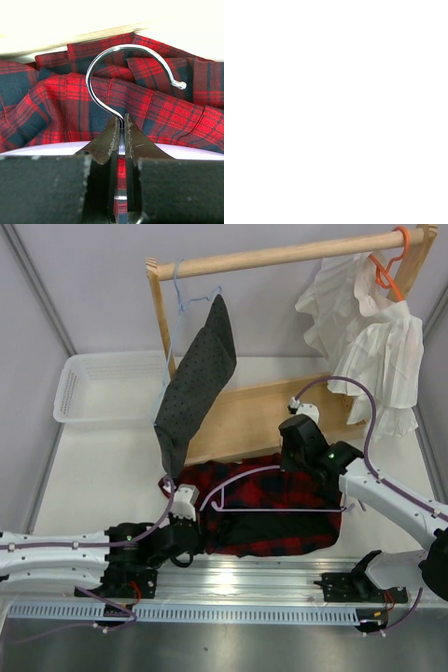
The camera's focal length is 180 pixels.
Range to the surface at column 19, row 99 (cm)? Approximately 27.0 centimetres
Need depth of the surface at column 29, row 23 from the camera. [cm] Approximately 29.2 centimetres
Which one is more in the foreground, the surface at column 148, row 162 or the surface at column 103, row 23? The surface at column 148, row 162
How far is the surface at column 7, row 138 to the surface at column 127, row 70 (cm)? Approximately 19.8 centimetres
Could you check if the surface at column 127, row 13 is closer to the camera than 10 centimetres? Nope
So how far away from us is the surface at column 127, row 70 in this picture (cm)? Approximately 24.9 centimetres
